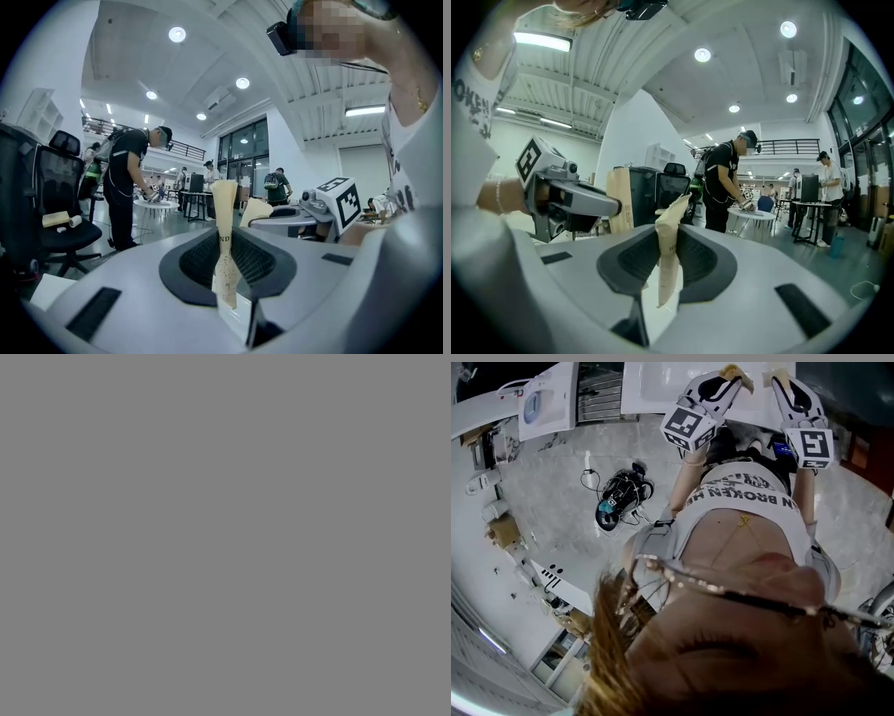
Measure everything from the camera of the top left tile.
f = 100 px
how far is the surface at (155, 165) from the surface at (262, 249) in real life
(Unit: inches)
255.8 inches
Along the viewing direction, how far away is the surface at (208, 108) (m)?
4.211 meters
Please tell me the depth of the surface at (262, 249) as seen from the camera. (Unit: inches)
2.6 inches
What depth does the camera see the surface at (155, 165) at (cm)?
535.2 centimeters
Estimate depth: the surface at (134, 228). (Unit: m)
1.461 meters
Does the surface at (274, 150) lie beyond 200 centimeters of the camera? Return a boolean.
True
